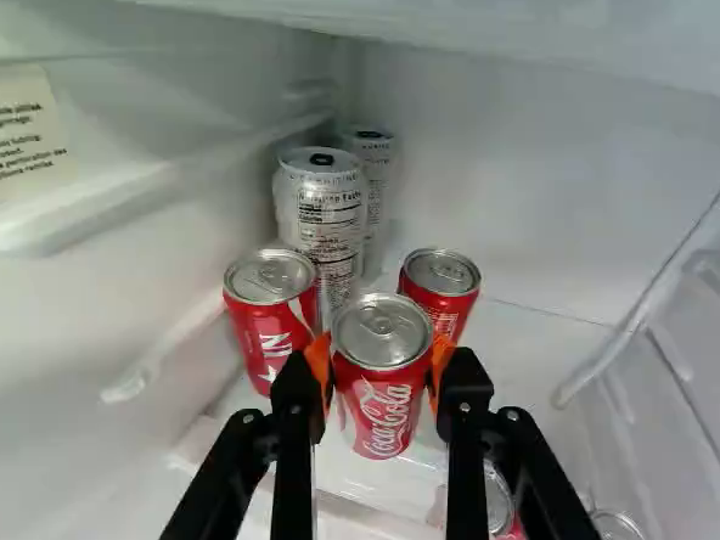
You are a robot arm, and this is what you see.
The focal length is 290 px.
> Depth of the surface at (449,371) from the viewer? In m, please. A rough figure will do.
0.12 m
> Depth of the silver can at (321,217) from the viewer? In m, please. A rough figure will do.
0.20 m
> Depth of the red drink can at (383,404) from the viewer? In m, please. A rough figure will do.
0.13 m
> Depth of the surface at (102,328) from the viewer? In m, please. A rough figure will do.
0.13 m
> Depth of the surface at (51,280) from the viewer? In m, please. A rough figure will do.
0.11 m
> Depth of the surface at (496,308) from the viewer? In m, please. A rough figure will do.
0.36 m
